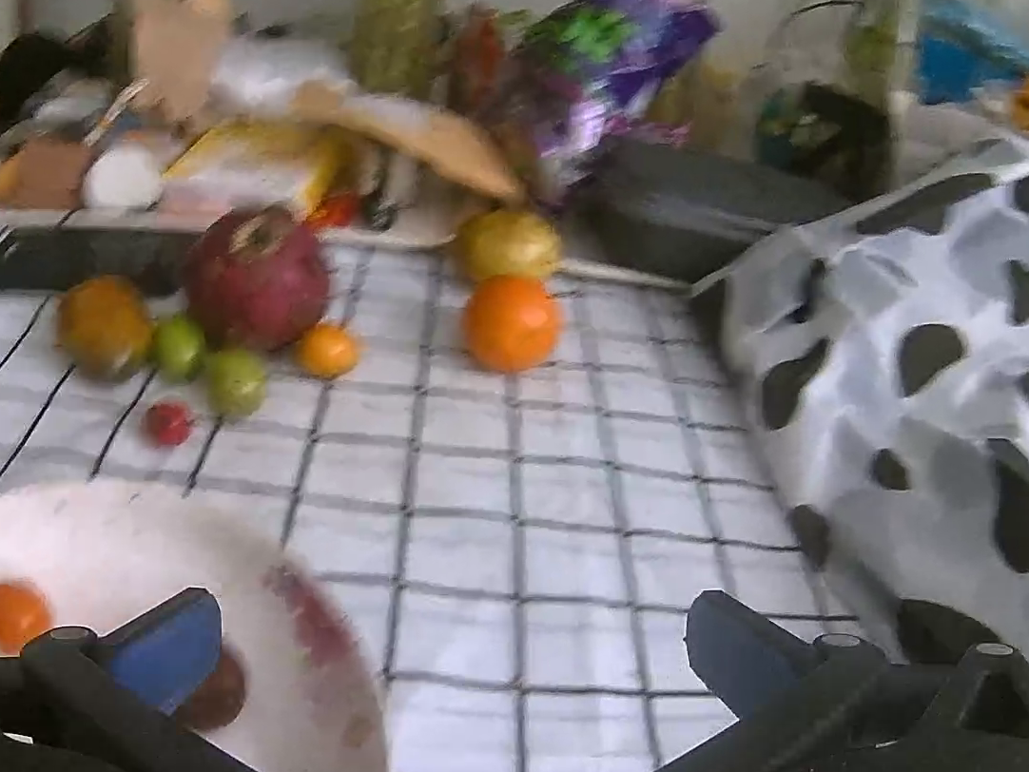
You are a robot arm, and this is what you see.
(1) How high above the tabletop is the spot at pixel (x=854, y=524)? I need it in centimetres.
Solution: 1.7
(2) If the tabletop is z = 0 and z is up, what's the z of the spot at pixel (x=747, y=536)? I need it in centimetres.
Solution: 0.0
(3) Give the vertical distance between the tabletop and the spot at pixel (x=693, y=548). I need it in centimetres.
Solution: 0.0
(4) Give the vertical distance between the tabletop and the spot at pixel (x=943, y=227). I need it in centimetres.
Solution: 12.2
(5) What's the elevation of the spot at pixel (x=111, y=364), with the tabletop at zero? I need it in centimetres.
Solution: 1.7
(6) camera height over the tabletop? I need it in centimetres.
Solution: 22.3
